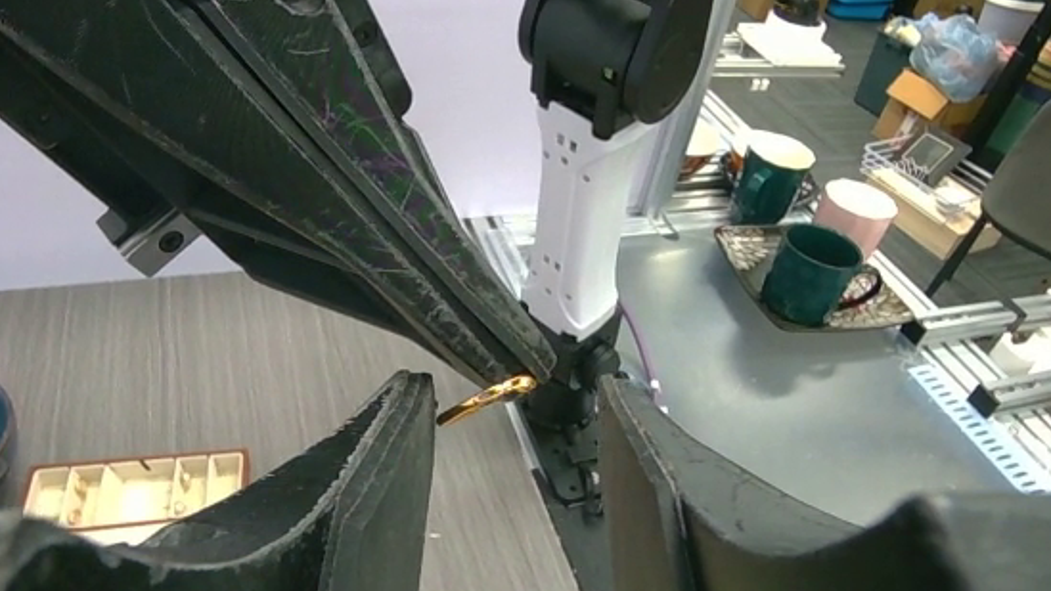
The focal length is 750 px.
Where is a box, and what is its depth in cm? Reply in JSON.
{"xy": [914, 94], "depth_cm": 318.2}
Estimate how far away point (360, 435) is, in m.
0.10
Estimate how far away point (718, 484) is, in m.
0.09
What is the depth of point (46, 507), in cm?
54.5
